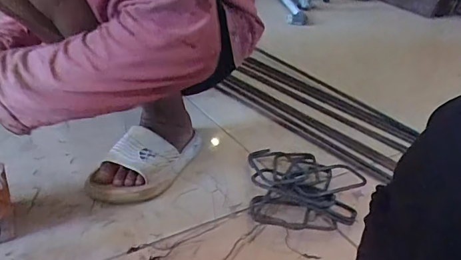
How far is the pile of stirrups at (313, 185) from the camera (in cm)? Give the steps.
Edge pixels: (250, 166), (366, 179)
Physical span: about 21.7 cm
Span in the image = sqrt((366 - 250)^2 + (179 - 166)^2) = 117 px
Focal length: about 430 px
Depth = focal length * physical span / span in the image = 430 * 21.7 / 117 = 79.8 cm
